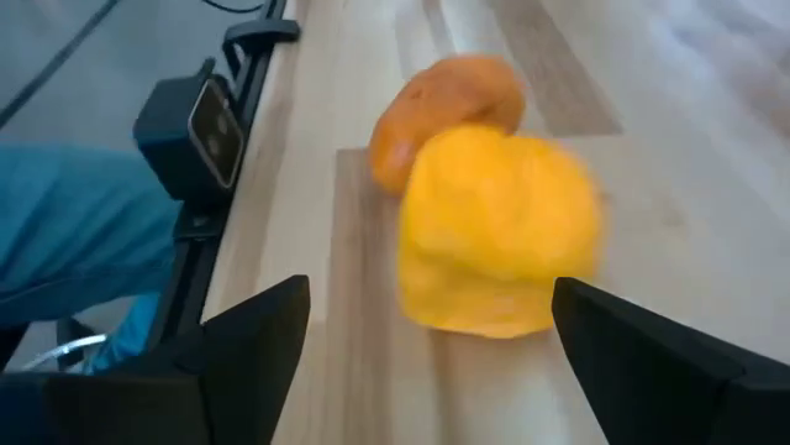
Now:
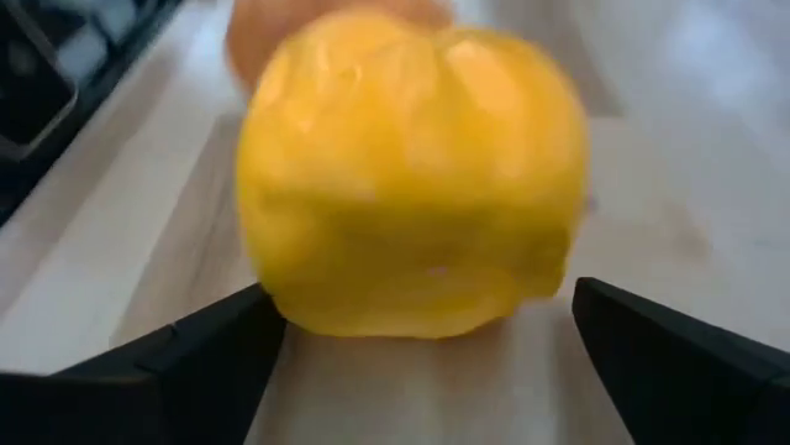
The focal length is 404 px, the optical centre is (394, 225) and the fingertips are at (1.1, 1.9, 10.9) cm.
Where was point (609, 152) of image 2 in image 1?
[611, 160]
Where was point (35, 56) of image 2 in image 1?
[226, 122]
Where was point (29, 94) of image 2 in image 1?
[224, 148]
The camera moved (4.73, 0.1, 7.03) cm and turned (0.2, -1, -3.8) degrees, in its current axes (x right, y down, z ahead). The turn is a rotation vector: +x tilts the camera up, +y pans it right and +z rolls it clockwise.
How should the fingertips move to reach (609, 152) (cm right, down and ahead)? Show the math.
Same point in image 1: (611, 160)
Lens distortion: small
Corrected for the turn = (611, 160) rotated by (-0.2, 1, 3.8) degrees = (624, 176)
Disparity in y = 176 - 152 = 24 px
Pixels from centre = 176 - 225 = -49 px
Depth = (focal length * move down - pixels from centre * move ahead) / disparity = (404 * 0.1 - (-49) * 7.03) / 24 = (40.4 - (-344.47)) / 24 = 384.87 / 24 = 16.0 cm
Right of the camera = (x - centre x) * depth / focal length = (609 - 394) * 16.0 / 404 = 8.5 cm
Down from the camera = (y - centre y) * depth / focal length = (152 - 225) * 16.0 / 404 = -2.9 cm
Offset = (right, down, depth) - fingertips = (8.5, -2.9, 16.0) - (1.1, 1.9, 10.9) = (7.4, -4.8, 5.1) cm
Between the fingers? no
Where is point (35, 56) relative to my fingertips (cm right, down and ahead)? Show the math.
Same point in image 1: (226, 122)
Lens distortion: small
Corrected for the turn = (226, 122) rotated by (-0.2, 1, 3.8) degrees = (241, 114)
Disparity in x = 241 - 35 = 206 px
Pixels from centre = 241 - 394 = -153 px
Depth = (focal length * move right - pixels from centre * move ahead) / disparity = (404 * 4.73 - (-153) * 7.03) / 206 = (1910.92 - (-1075.59)) / 206 = 2986.51 / 206 = 14.5 cm
Right of the camera = (x - centre x) * depth / focal length = (35 - 394) * 14.5 / 404 = -12.9 cm
Down from the camera = (y - centre y) * depth / focal length = (56 - 225) * 14.5 / 404 = -6.1 cm
Offset = (right, down, depth) - fingertips = (-12.9, -6.1, 14.5) - (1.1, 1.9, 10.9) = (-14.0, -8.0, 3.6) cm
Between the fingers? no
